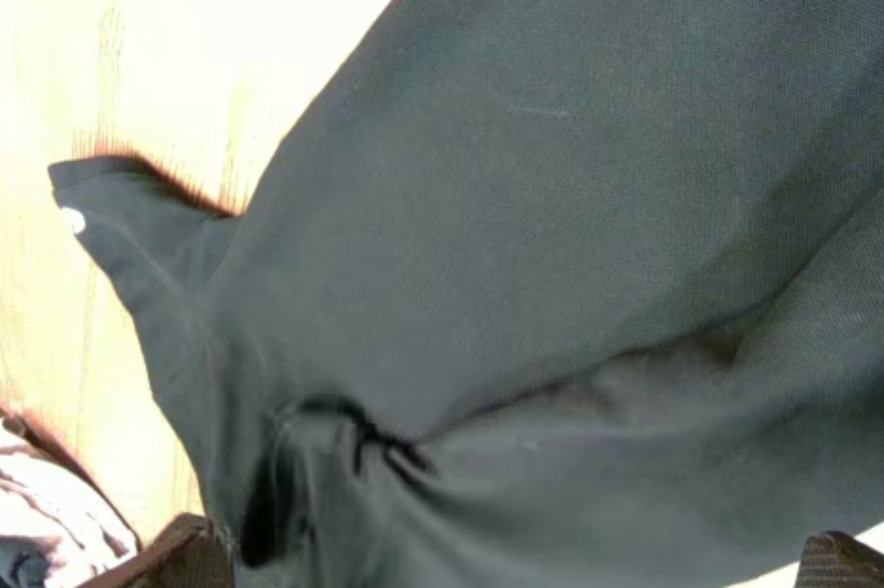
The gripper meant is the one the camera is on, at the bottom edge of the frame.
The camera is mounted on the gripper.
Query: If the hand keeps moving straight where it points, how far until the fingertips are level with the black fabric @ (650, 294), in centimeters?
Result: approx. 13.3 cm
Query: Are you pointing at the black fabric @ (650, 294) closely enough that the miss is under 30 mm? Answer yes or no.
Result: no
